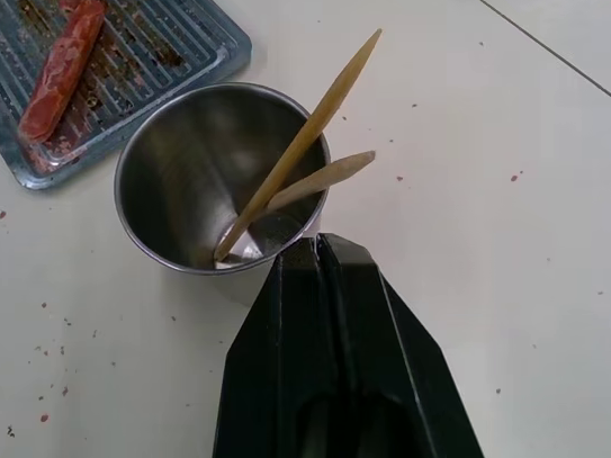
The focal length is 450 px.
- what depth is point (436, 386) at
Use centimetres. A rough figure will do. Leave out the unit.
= 6
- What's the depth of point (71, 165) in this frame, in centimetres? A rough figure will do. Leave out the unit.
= 24
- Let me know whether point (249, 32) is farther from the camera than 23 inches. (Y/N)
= N.
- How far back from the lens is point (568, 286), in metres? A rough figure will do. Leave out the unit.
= 0.21
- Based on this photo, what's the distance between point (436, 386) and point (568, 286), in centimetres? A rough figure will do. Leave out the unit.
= 18
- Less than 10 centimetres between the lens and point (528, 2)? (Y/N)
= N.
